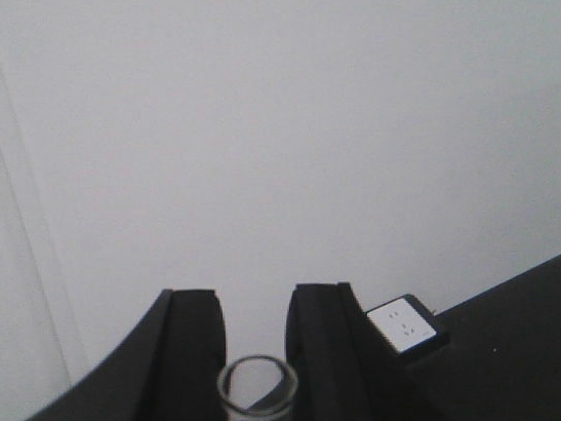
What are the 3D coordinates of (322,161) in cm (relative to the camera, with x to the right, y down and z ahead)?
(7.0, -8.1, 84.0)

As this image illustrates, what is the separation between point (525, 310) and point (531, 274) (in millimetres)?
176

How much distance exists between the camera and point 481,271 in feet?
3.50

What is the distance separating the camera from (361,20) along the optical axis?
2.786 feet

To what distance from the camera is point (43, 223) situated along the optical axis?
2.063ft

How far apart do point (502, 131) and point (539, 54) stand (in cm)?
19.4

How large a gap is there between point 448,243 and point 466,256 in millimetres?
59

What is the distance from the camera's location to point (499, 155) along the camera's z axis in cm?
105.9

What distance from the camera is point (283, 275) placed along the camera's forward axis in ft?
2.70

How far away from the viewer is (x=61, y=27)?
0.62m

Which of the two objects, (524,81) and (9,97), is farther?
(524,81)

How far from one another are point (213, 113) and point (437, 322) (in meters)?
0.53

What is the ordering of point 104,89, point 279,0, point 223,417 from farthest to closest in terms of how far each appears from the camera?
point 279,0
point 104,89
point 223,417

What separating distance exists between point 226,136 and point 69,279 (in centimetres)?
29.6

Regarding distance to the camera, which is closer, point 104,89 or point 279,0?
point 104,89

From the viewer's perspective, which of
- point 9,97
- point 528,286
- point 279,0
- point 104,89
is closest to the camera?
point 9,97

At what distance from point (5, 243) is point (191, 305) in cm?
58.3

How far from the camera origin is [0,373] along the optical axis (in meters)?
0.62

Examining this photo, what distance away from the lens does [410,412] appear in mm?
84

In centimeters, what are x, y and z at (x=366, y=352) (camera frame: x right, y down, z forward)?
(1.7, 2.8, 10.1)

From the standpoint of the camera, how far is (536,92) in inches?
43.17

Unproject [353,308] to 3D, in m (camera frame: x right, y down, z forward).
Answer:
(0.016, 0.022, 0.116)
